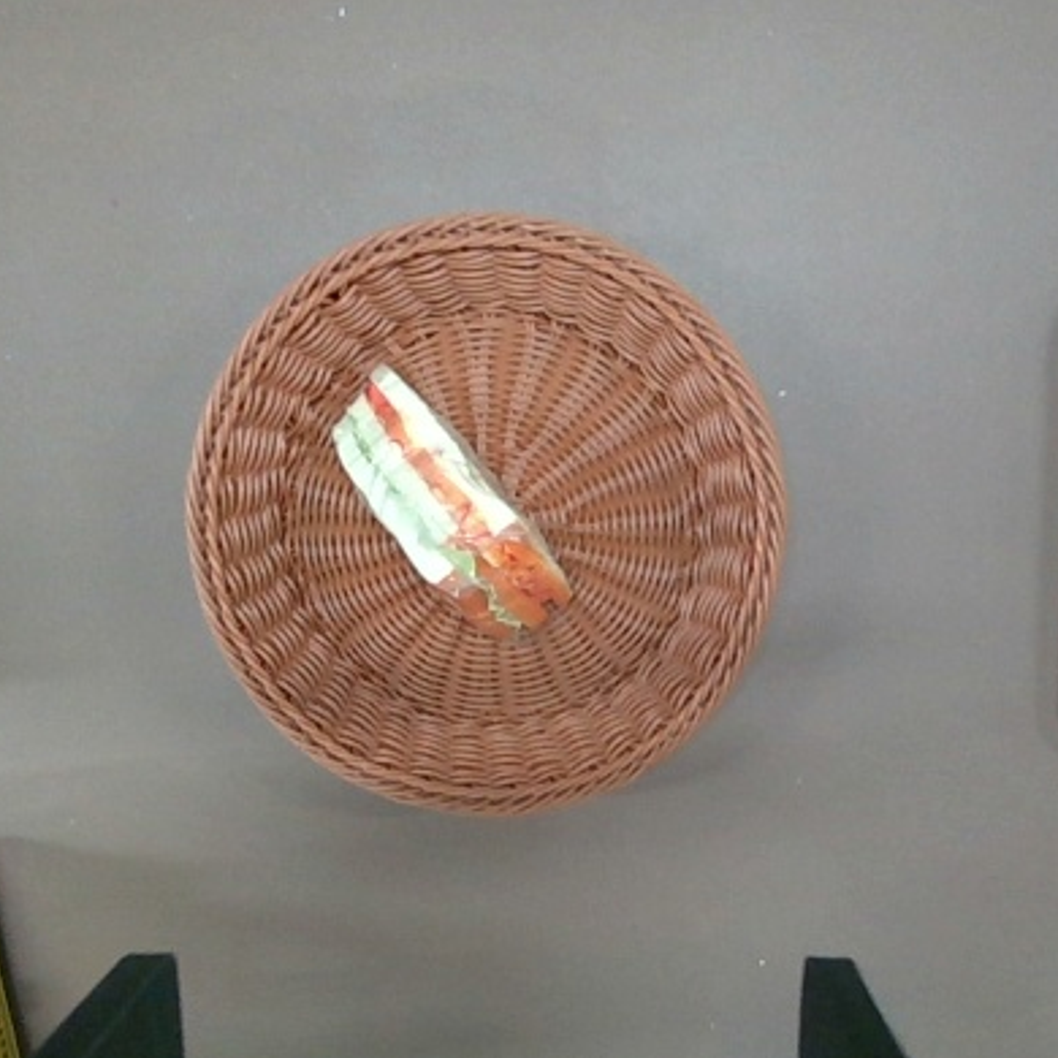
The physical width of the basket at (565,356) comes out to 29 centimetres.
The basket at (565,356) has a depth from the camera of 54 centimetres.
